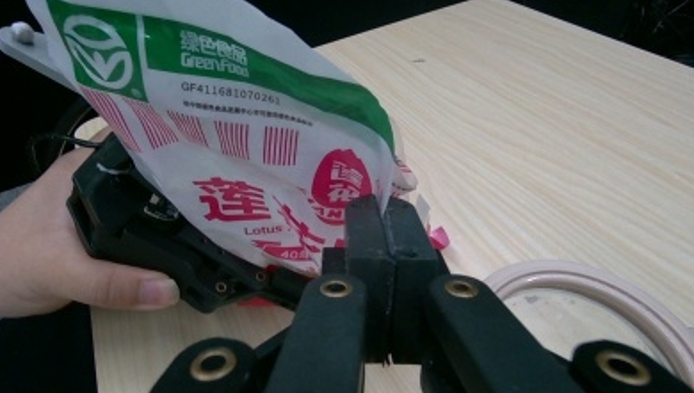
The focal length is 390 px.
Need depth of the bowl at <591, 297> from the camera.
Around 14.5cm.
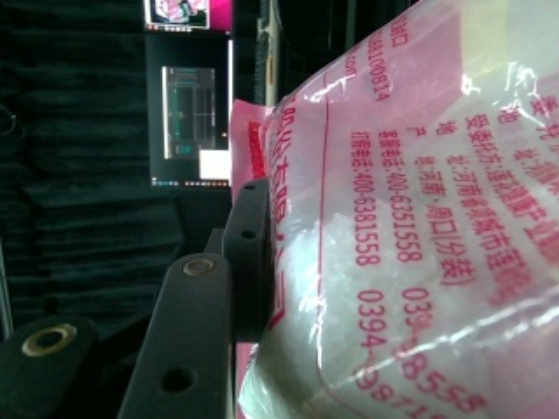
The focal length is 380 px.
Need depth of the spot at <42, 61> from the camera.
Around 197.0cm.
